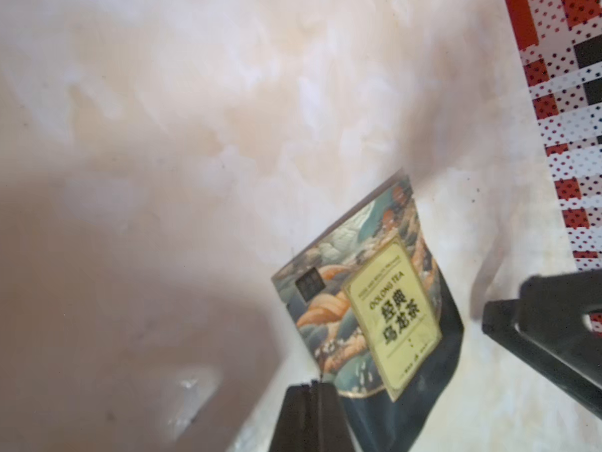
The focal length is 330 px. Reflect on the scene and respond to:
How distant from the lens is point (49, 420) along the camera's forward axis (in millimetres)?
77

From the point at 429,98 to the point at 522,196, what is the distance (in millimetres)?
107

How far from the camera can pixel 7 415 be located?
73mm

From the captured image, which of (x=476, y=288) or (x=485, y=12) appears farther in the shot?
(x=485, y=12)

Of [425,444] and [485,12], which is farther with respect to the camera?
[485,12]

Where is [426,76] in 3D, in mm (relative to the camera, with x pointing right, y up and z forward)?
(64, 71, 167)

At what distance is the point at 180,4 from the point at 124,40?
21 millimetres

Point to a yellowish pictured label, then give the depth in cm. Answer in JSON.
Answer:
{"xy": [389, 326], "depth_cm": 14.1}

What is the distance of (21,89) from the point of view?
0.248ft

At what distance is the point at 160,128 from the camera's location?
0.303 ft

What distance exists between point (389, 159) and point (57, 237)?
0.398ft

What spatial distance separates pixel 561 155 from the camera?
30.5 cm

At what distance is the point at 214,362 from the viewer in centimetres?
9.9

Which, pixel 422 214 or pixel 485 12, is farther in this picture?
pixel 485 12

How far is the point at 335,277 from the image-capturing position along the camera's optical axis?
127 millimetres

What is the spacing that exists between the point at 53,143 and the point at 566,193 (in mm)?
394

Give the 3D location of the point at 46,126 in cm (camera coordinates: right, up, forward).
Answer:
(-5.9, 2.2, 7.8)

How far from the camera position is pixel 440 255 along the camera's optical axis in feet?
0.545
